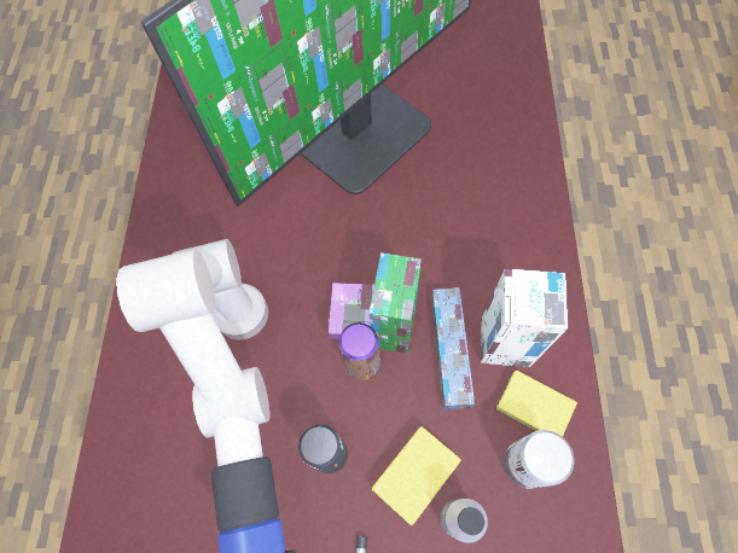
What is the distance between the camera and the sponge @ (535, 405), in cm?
79
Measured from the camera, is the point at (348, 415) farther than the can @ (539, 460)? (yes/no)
yes
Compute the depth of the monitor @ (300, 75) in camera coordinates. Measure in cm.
76
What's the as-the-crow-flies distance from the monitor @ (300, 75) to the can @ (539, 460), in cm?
60
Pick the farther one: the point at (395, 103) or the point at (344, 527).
point at (395, 103)
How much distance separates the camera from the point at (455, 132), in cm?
102
